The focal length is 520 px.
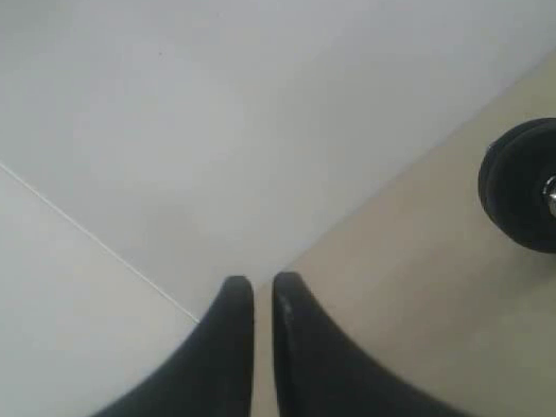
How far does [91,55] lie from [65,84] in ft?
0.161

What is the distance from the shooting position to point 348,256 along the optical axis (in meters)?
0.636

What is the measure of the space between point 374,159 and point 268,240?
18.2 cm

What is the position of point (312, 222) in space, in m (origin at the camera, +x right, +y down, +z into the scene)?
(0.047, 0.019, 0.721)

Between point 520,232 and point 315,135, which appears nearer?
point 520,232

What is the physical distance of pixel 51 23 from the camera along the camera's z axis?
0.590 m

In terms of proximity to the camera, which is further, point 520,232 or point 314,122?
point 314,122

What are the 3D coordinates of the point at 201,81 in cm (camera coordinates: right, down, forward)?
(-9.4, -15.6, 63.3)

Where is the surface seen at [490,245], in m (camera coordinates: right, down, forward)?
(0.182, 0.031, 0.459)

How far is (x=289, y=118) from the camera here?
0.653 m

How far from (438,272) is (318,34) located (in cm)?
30.2

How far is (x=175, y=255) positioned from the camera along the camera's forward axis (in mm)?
736

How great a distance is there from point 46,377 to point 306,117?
1.671ft

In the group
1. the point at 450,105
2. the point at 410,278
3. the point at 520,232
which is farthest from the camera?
the point at 450,105

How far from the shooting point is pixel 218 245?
73.1cm

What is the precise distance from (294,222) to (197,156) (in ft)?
0.526

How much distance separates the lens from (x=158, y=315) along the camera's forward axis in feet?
2.446

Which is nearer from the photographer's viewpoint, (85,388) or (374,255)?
(374,255)

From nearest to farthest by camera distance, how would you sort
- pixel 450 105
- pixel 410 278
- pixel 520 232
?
pixel 520 232, pixel 410 278, pixel 450 105

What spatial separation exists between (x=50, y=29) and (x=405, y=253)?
1.543ft

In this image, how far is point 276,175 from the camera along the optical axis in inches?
27.03

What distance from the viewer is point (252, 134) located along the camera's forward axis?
2.175 feet

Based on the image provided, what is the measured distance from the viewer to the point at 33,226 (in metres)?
0.689
